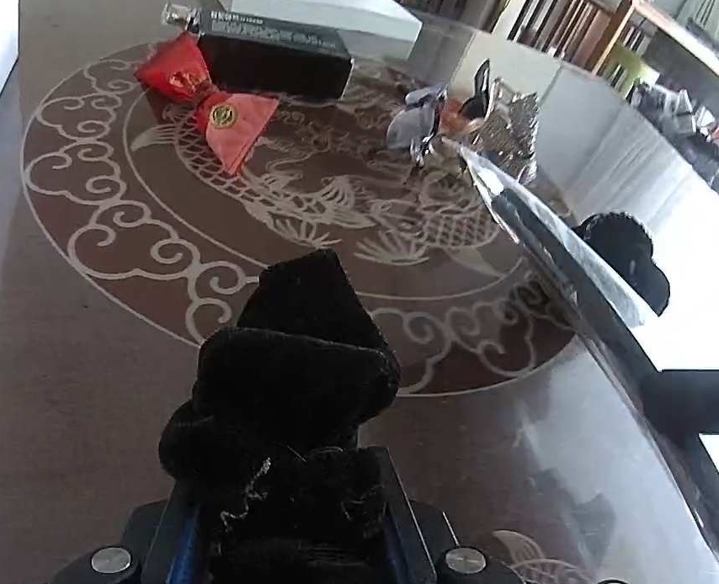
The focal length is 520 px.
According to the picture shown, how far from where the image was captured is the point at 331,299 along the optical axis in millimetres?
122

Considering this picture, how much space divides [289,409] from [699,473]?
12.4 centimetres

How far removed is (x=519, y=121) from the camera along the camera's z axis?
28.7cm

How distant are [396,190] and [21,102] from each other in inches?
8.91

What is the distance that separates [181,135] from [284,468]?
8.61 inches

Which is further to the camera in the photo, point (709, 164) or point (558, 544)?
point (709, 164)

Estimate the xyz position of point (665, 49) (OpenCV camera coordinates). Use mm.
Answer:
(1969, -1530, 2583)

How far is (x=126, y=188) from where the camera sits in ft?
0.723

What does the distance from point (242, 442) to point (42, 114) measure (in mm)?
245

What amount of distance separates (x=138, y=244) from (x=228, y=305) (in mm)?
48

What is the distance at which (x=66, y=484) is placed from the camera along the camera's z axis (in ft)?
0.427

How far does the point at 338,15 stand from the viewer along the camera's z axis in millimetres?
455

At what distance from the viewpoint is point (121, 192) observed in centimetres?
21.7

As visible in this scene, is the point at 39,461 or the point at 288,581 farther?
the point at 39,461

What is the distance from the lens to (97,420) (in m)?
0.148

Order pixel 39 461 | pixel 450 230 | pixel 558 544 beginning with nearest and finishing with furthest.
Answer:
pixel 39 461, pixel 558 544, pixel 450 230

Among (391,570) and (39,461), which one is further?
(39,461)

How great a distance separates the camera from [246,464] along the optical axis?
0.312 feet

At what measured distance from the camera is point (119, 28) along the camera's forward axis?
0.335 m

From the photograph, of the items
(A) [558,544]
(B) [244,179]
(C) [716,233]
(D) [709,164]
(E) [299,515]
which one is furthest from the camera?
(D) [709,164]

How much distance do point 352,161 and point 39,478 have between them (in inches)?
9.29

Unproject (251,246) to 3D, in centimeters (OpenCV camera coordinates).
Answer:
(-4.7, -2.0, 22.3)

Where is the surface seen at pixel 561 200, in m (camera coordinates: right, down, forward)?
(0.158, -0.071, 0.376)
